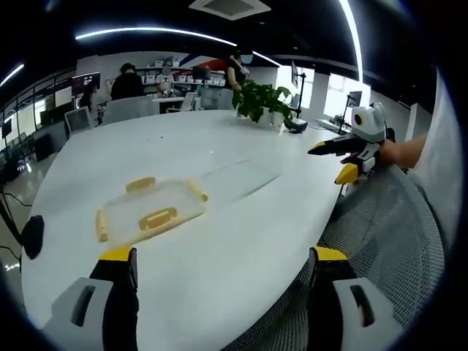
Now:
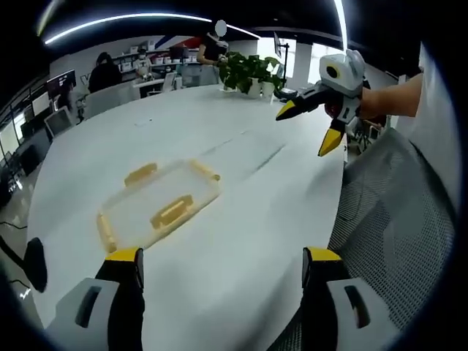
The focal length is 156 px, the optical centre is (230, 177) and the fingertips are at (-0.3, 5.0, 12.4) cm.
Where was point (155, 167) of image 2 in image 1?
[154, 181]
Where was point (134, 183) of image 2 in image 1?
[134, 191]
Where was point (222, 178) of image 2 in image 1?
[210, 199]
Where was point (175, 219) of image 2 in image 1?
[159, 225]
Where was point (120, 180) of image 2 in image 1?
[122, 186]
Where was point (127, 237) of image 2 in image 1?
[118, 232]
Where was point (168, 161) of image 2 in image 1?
[167, 177]
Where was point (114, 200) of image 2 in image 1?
[114, 202]
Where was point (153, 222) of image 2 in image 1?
[140, 224]
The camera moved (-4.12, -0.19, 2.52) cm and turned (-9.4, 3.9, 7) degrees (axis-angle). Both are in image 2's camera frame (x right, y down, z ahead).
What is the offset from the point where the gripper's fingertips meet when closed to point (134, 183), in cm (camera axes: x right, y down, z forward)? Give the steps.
Match in image 1: (134, 191)
Lens distortion: too large to triangulate
Depth ≈ 21.3 cm
Right of the camera ≈ -15.3 cm
Down from the camera ≈ 0.9 cm
From the fingertips = (right, down, depth) - fingertips = (-15.3, 0.9, 21.3) - (-0.3, 5.0, 12.4) = (-15.0, -4.1, 8.9) cm
Between the fingers? no
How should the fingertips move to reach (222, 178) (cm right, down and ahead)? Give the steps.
Match in image 1: (210, 199)
Lens distortion: small
With the camera's turn undone = (210, 199) rotated by (9.4, -3.9, -7) degrees = (201, 176)
Disparity in x = 201 - 222 = -21 px
Pixels from centre = 201 - 230 = -29 px
Depth = (focal length * move right - pixels from centre * move ahead) / disparity = (156 * (-4.12) - (-29) * 2.52) / (-21) = (-642.72 - (-73.08)) / (-21) = -569.64 / (-21) = 27.1 cm
Right of the camera = (x - centre x) * depth / focal length = (222 - 230) * 27.1 / 156 = -1.4 cm
Down from the camera = (y - centre y) * depth / focal length = (178 - 177) * 27.1 / 156 = 0.2 cm
From the fingertips = (right, down, depth) - fingertips = (-1.4, 0.2, 27.1) - (-0.3, 5.0, 12.4) = (-1.1, -4.8, 14.7) cm
Between the fingers? no
